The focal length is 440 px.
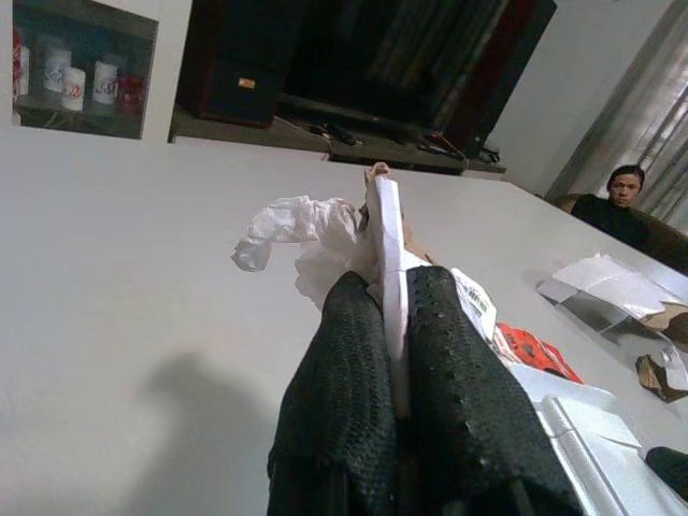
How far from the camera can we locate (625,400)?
0.41 meters

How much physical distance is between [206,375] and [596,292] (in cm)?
49.1

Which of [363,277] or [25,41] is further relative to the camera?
[25,41]

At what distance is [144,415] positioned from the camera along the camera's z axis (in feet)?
0.70

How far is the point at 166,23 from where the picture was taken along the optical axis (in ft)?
2.83

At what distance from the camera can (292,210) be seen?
4.70 inches

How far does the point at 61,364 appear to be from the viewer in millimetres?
220

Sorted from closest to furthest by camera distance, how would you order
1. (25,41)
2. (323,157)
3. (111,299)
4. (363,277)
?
1. (363,277)
2. (111,299)
3. (25,41)
4. (323,157)

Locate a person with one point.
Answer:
[622,198]

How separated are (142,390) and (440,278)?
19.9 centimetres

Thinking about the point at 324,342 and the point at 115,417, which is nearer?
the point at 324,342

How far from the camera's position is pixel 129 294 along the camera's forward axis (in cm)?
28.5

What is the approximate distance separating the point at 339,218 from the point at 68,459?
0.535 feet

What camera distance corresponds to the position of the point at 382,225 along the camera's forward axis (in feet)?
0.29

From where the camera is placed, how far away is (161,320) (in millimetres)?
275

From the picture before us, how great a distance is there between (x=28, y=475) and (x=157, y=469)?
0.154 ft

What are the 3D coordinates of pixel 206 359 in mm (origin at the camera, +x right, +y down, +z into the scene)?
(-81, 61, 260)

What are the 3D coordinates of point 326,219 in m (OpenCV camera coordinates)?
(-0.004, -0.010, 0.116)
